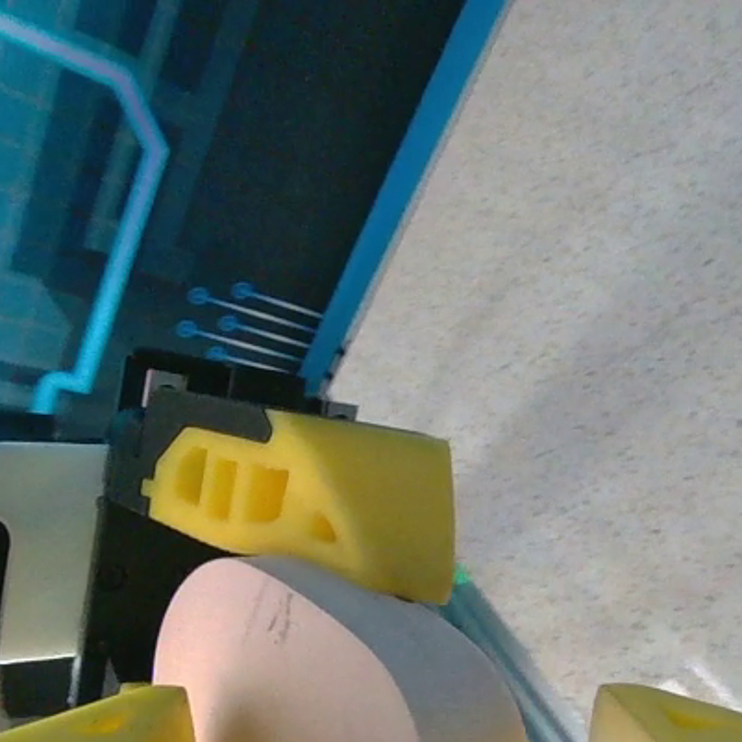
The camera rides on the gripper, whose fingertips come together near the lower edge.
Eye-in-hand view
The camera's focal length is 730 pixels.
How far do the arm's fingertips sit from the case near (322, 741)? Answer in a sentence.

Right now, the case near (322, 741) is 1.2 cm from the gripper tips.

